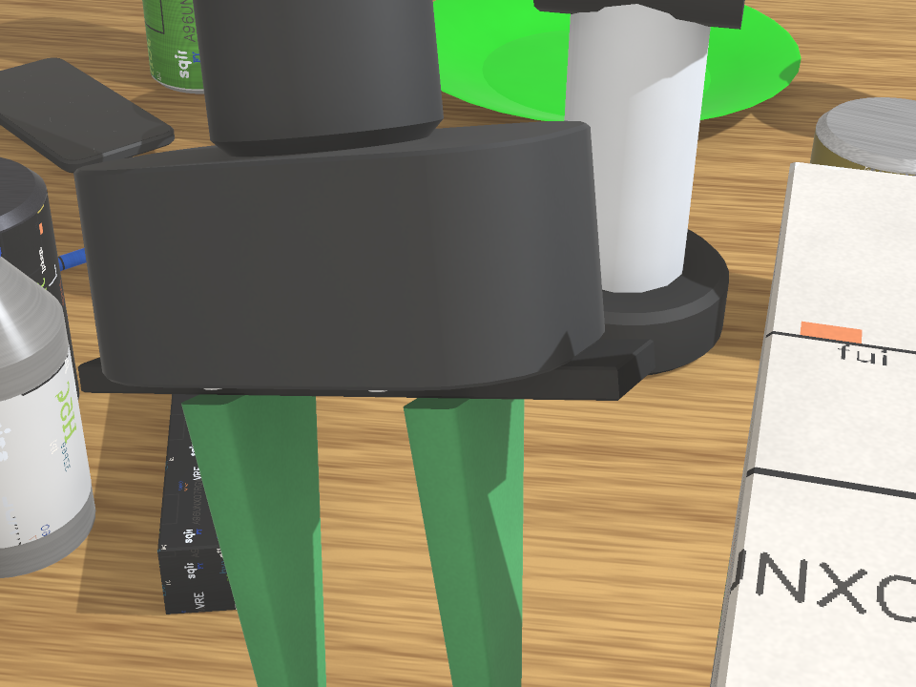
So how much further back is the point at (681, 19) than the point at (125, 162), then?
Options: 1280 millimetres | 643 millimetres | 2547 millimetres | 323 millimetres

323 millimetres

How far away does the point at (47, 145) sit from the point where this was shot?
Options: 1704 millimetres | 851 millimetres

851 millimetres

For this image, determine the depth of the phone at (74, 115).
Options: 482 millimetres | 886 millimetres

886 millimetres

